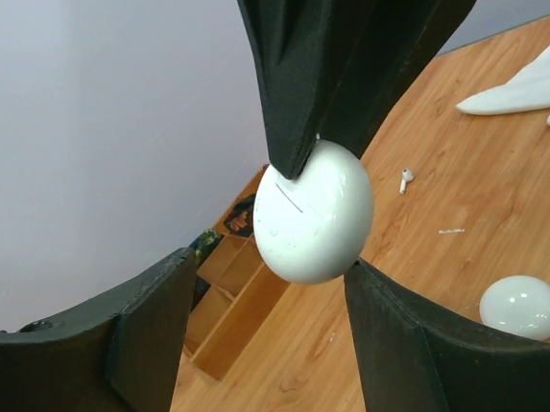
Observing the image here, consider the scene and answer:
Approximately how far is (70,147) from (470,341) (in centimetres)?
65.9

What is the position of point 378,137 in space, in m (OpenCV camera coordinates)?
(0.167, -0.111, 0.608)

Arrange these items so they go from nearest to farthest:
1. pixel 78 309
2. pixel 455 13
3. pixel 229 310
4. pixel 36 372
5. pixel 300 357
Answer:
1. pixel 36 372
2. pixel 78 309
3. pixel 455 13
4. pixel 300 357
5. pixel 229 310

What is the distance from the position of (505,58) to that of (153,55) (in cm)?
55.1

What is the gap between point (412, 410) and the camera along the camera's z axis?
0.240ft

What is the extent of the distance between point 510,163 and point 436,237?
0.342ft

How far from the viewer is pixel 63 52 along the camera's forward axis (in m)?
0.588

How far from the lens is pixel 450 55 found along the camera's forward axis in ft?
2.091

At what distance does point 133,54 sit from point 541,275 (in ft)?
2.131

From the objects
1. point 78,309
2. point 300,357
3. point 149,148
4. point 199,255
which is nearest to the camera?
point 78,309

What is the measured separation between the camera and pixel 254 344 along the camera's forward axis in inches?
17.81

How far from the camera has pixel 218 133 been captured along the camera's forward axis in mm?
717

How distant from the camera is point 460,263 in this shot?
33.0 cm

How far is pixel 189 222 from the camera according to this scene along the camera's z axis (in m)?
0.699

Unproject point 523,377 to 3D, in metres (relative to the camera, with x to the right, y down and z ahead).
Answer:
(0.031, 0.021, 0.046)

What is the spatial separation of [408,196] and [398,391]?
394mm

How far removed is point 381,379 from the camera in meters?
0.093

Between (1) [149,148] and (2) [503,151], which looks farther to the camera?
(1) [149,148]

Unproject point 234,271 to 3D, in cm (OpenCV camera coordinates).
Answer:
(-5.9, 9.6, 54.5)

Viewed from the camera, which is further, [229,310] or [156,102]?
[156,102]

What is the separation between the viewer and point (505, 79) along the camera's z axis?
47.8cm

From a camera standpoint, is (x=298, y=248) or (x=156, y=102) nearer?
(x=298, y=248)

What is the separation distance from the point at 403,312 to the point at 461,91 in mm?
541
